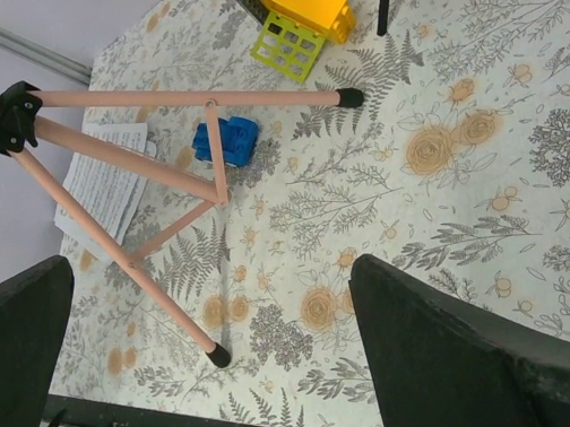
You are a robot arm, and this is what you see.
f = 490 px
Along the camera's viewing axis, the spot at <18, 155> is 38.1 centimetres out.
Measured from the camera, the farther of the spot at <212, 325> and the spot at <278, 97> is the spot at <212, 325>.
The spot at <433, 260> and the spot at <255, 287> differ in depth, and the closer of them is the spot at <433, 260>.
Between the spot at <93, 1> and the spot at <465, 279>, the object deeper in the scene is the spot at <93, 1>.
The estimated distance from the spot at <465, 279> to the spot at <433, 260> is 2.9 centimetres.
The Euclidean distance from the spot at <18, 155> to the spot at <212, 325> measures 28.6 centimetres.
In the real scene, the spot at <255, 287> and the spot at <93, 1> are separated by 68.3 centimetres, point to point.
